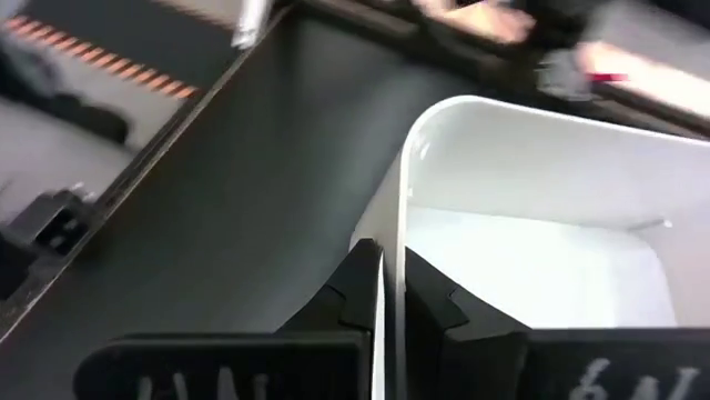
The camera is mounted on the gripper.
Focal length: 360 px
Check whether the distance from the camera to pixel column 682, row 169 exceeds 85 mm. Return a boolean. True
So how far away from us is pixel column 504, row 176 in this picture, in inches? Close to 6.4 in.
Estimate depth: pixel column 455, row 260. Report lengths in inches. Maybe 6.7 in.
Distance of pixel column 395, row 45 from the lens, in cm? 54.4 cm, roughly.
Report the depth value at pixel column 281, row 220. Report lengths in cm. Looks like 38.1 cm.
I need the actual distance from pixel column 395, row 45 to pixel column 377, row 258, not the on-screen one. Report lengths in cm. Somewhere around 51.9 cm.
